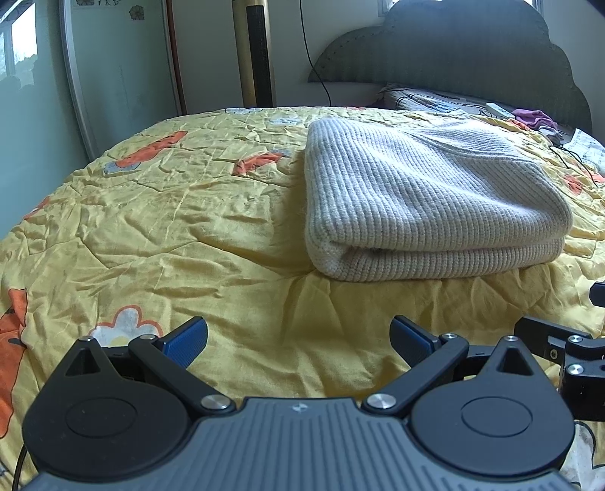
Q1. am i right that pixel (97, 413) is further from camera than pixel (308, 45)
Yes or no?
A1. No.

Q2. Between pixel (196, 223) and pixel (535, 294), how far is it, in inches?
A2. Estimated: 12.7 inches.

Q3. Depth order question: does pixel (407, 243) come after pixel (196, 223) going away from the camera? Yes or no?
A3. No.

